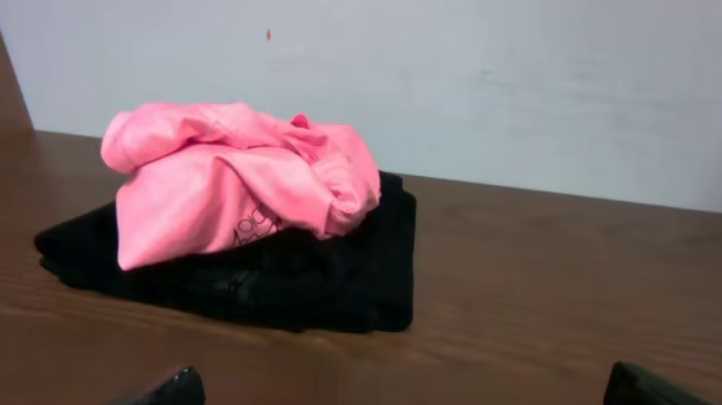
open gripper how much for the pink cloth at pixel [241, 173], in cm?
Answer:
9.5
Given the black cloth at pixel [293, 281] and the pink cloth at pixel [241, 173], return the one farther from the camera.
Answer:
black cloth
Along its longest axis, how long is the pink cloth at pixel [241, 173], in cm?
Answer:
21.3
